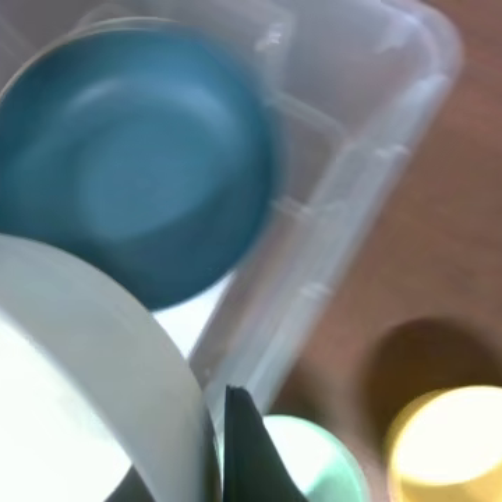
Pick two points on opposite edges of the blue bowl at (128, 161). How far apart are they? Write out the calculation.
Real size ≈ 20.6 cm
Opposite edges: (7, 89), (266, 217)
Size in the image = sqrt((266 - 7)^2 + (217 - 89)^2) = 289 px
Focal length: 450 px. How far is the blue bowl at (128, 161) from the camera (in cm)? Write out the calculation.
Depth = focal length * real size / size in the image = 450 * 20.6 / 289 = 32.1 cm
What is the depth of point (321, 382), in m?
0.35
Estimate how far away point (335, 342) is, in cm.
35.3
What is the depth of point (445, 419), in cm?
34.2
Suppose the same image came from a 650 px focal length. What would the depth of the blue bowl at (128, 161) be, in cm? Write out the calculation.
Depth = focal length * real size / size in the image = 650 * 20.6 / 289 = 46.3 cm
